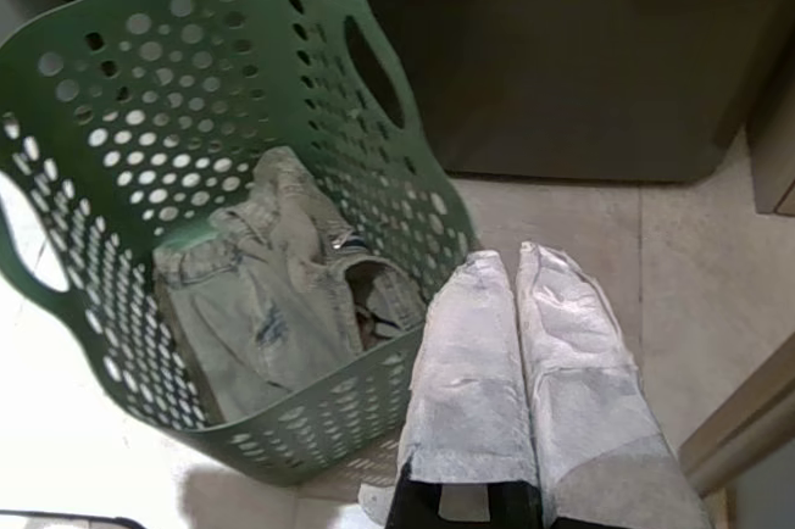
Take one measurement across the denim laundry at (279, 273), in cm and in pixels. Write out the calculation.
Actual span ≈ 21.2 cm
Edge pixels: (175, 331), (355, 231)
Span in pixels = √((355 - 175)² + (331 - 231)²) = 206 px
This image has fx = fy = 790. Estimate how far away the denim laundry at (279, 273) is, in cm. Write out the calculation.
Distance = focal length · actual span / span in pixels = 790 · 21.2 / 206 = 81.3 cm
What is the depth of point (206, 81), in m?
0.74
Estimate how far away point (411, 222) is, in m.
0.72
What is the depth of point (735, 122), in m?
0.82
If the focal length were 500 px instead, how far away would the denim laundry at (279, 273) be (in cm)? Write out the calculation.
Distance = focal length · actual span / span in pixels = 500 · 21.2 / 206 = 51.5 cm
